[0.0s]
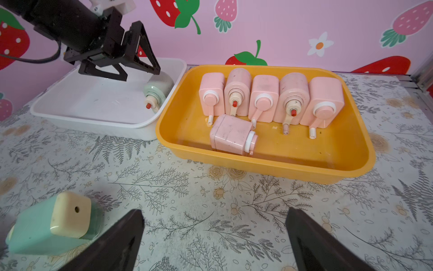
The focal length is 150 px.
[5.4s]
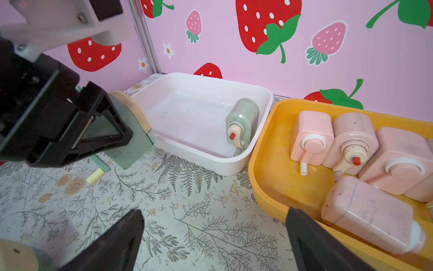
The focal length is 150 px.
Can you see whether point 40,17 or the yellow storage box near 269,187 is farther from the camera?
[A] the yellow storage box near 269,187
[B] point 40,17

A

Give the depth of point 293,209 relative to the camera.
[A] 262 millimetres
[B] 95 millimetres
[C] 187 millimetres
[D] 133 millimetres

B

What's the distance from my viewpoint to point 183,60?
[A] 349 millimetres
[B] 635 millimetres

B

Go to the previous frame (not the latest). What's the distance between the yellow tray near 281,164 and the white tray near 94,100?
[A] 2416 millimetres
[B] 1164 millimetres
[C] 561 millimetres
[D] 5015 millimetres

C

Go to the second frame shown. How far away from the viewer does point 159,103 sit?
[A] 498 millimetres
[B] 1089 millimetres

A

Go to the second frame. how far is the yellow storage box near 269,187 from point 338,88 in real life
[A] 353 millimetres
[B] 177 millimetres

A

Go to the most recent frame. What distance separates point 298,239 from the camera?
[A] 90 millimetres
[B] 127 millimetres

A

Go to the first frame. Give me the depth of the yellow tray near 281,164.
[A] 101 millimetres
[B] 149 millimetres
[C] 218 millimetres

C

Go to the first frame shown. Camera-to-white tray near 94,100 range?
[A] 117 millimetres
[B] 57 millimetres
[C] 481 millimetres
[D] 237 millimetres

C

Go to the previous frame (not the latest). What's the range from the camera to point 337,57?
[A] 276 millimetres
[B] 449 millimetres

B

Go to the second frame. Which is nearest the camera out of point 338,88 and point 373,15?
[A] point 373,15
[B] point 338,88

A

